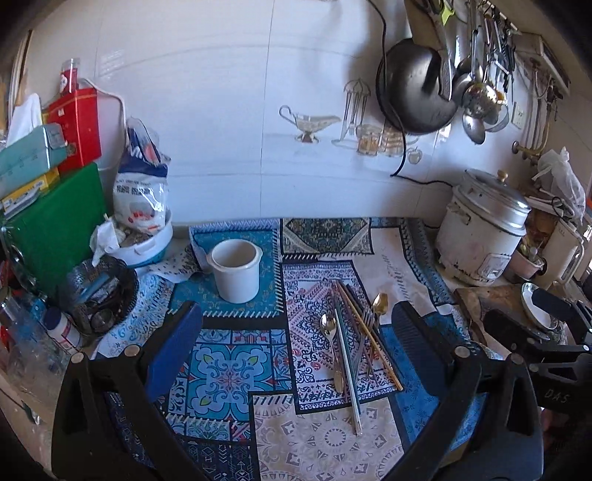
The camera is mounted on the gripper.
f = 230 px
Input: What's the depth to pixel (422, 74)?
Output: roughly 313 mm
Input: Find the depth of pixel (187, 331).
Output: roughly 90 mm
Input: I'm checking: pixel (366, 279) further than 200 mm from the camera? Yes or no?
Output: yes
